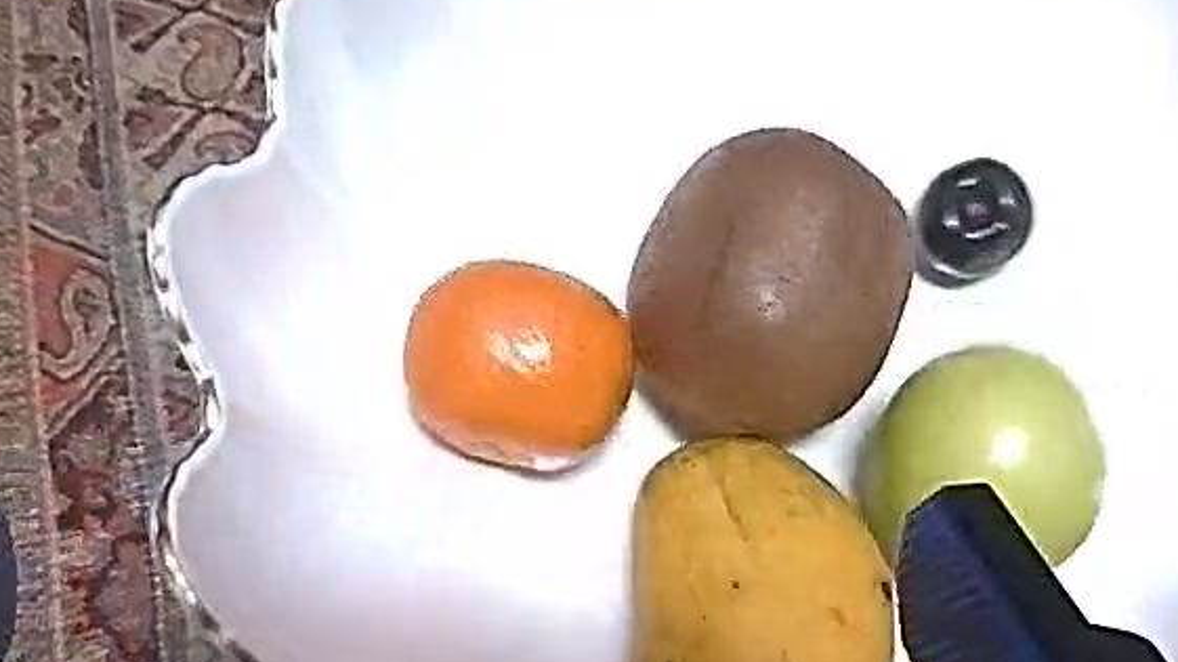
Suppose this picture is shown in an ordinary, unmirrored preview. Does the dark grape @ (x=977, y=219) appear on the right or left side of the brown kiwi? Right.
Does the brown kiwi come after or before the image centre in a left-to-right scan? After.
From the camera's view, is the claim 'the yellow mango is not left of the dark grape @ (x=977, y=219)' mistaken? Yes.
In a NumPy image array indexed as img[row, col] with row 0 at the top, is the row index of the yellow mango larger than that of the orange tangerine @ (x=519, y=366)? Yes.
